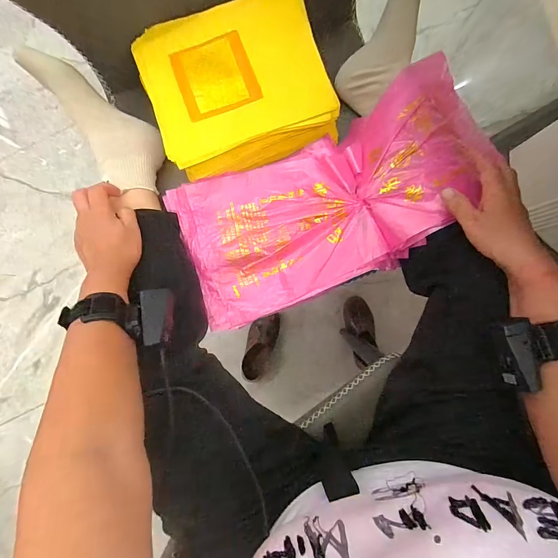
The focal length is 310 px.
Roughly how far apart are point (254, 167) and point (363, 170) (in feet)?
0.512

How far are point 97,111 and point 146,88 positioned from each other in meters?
0.083

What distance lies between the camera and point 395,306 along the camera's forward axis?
3.062ft

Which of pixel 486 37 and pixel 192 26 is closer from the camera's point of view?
pixel 192 26

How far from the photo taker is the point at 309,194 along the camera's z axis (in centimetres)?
44.8

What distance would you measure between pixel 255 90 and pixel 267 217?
0.170 meters

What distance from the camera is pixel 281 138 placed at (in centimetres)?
43.6

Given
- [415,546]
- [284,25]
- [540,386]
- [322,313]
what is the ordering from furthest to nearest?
[322,313], [284,25], [540,386], [415,546]

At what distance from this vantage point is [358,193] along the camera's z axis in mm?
436

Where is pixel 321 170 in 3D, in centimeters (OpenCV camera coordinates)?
(6.1, -15.4, 44.1)

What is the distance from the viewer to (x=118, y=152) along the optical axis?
0.459 m

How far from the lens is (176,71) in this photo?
0.419m

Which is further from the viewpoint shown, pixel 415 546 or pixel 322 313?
pixel 322 313

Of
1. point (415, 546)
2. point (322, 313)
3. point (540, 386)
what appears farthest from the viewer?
point (322, 313)

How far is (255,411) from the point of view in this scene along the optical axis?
43.0cm

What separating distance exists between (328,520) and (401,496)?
5.9 cm

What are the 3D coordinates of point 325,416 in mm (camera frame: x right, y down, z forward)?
(70, 207, 467)

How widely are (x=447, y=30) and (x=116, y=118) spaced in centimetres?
120.0

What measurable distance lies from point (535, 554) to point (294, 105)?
481 mm

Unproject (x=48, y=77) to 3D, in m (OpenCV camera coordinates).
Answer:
(-0.313, -0.273, 0.420)

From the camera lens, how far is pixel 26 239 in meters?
0.985

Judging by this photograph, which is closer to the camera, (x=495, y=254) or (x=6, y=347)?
(x=495, y=254)

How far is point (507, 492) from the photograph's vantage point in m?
0.219
